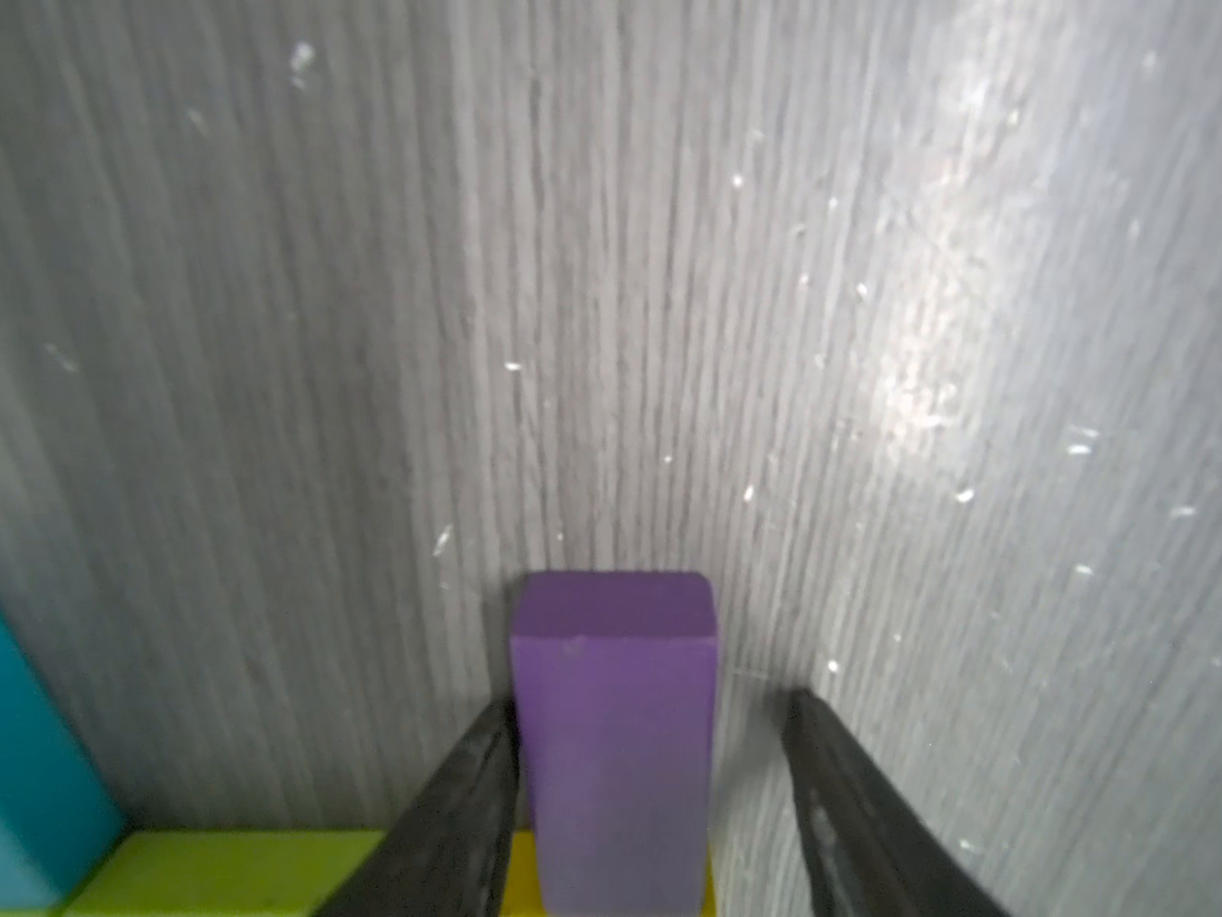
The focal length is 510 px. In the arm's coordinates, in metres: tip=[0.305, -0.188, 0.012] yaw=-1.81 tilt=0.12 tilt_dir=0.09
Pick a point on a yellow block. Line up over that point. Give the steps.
Yellow block: at (523, 873)
Spot straight below the gripper: (646, 732)
Gap right in the image ≈ -0.022 m
Gap up in the image ≈ -0.026 m
Image right, in the arm's axes = (cos(yaw), sin(yaw)) = (cos(-1.81), sin(-1.81)) = (-0.237, -0.972)
Image up, in the arm's axes = (-sin(yaw), cos(yaw)) = (0.972, -0.237)
Move = gap right × image right + gap up × image up = -0.022 × (-0.237, -0.972) + (-0.026) × (0.972, -0.237) = (-0.020, 0.028) m
Goal = tip + move = (0.305, -0.188) + (-0.020, 0.028) = (0.285, -0.160) m
Distance to move = √((-0.020)² + 0.028²) = 0.034 m
Lined up before moving (within 0.02 m)? 0.034 ≥ 0.02, so no
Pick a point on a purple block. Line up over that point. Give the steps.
Purple block: at (615, 738)
Spot straight below the gripper: (646, 732)
Gap right in the image ≈ -0.003 m
Gap up in the image ≈ 0.014 m
Image right, in the arm's axes = (cos(yaw), sin(yaw)) = (cos(-1.81), sin(-1.81)) = (-0.237, -0.972)
Image up, in the arm's axes = (-sin(yaw), cos(yaw)) = (0.972, -0.237)
Move = gap right × image right + gap up × image up = -0.003 × (-0.237, -0.972) + 0.014 × (0.972, -0.237) = (0.014, 0.000) m
Goal = tip + move = (0.305, -0.188) + (0.014, 0.000) = (0.319, -0.188) m
Distance to move = √(0.014² + 0.000²) = 0.014 m
Lined up before moving (within 0.02 m)? 0.014 < 0.02, so yes
